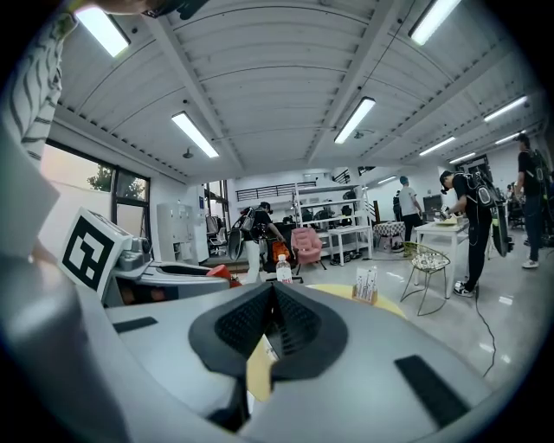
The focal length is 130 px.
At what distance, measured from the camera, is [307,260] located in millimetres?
2550

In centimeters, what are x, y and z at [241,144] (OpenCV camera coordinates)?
(-77.0, -162.1, 256.1)

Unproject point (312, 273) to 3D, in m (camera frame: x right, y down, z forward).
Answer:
(0.686, 1.043, 2.332)

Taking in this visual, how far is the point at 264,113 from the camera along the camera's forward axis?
1.808 metres

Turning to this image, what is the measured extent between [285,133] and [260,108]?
855 mm

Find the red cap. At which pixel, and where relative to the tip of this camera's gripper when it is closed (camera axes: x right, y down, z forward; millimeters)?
(218, 272), offset (-66, 15, 44)

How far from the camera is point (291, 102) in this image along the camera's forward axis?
1.616 m

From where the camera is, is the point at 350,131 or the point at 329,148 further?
the point at 329,148

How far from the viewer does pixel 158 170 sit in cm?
239.2

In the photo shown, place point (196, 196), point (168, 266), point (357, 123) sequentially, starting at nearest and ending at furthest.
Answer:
point (168, 266) → point (357, 123) → point (196, 196)

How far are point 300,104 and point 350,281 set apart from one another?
290.3cm

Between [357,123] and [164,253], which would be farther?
[164,253]

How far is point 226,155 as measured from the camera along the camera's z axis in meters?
2.935

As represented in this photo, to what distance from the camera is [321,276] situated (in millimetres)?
2174

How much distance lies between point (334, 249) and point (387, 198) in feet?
11.620

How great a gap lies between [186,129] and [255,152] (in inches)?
72.42

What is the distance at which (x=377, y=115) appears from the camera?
1752 mm

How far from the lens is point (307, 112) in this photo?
6.041 feet
